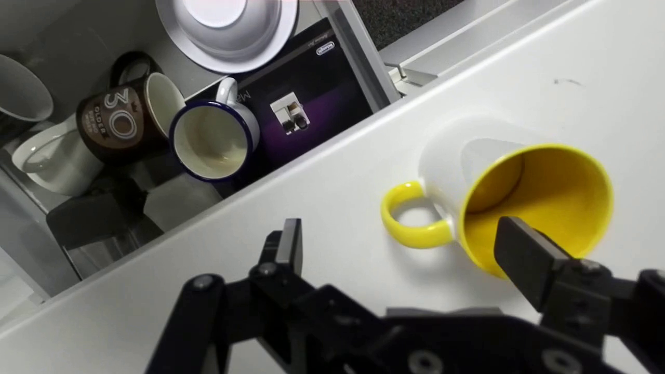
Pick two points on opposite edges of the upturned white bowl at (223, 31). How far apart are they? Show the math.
Real size ≈ 14.5 cm
Edge pixels: (170, 36), (289, 36)
Size in pixels = 289 - 170 = 119 px
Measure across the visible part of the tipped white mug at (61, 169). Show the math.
Real size ≈ 8.9 cm
Edge pixels: (39, 132), (77, 195)
Size in pixels = √((77 - 39)² + (195 - 132)²) = 74 px
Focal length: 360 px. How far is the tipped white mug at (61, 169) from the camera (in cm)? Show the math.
Distance = focal length · real size / size in pixels = 360 · 8.9 / 74 = 43.3 cm
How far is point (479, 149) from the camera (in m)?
0.213
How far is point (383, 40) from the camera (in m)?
1.094
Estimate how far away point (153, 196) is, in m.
0.471
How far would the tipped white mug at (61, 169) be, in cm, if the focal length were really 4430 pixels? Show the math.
Distance = focal length · real size / size in pixels = 4430 · 8.9 / 74 = 532.8 cm
